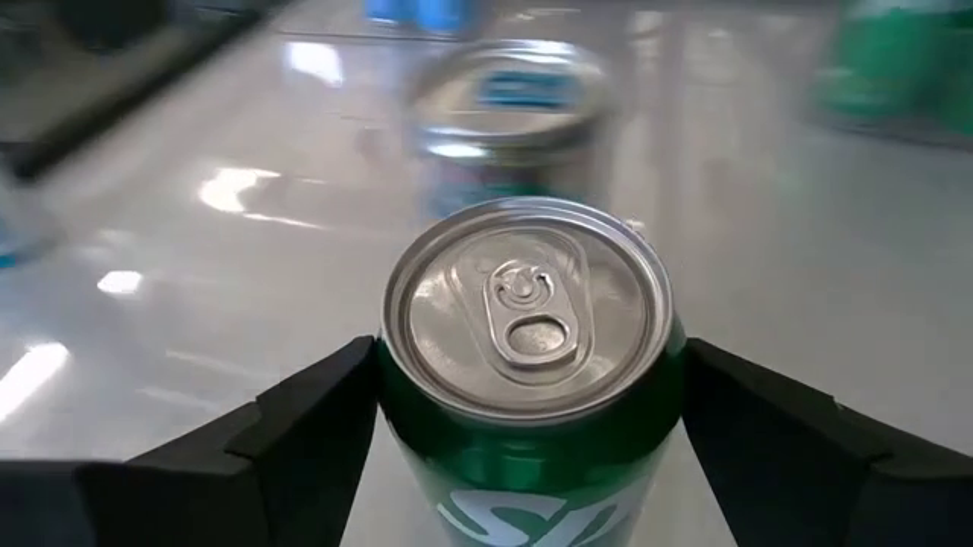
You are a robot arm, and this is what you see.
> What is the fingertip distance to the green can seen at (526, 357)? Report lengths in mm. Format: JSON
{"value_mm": 27}
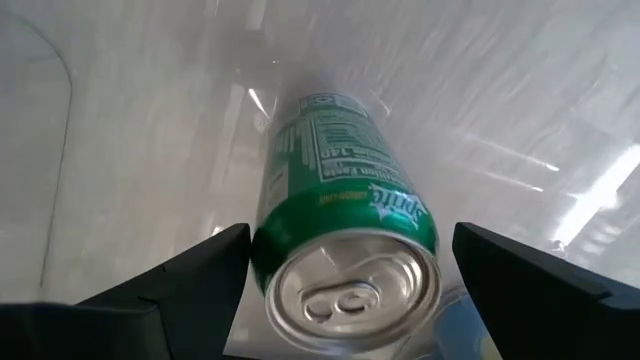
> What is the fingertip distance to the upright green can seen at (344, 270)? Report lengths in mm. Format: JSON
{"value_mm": 18}
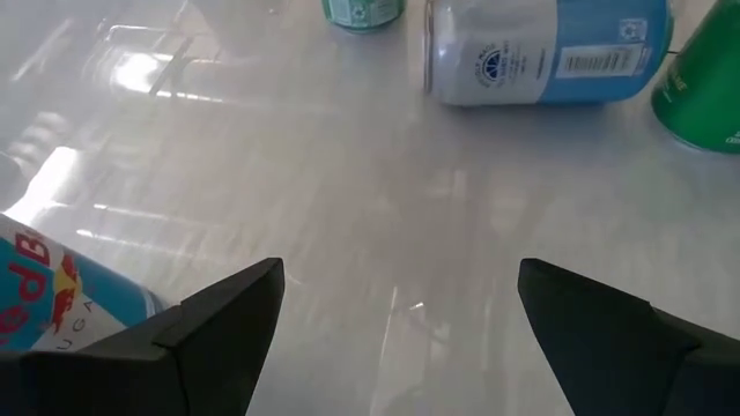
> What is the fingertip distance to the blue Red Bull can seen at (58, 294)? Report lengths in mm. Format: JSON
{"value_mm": 118}
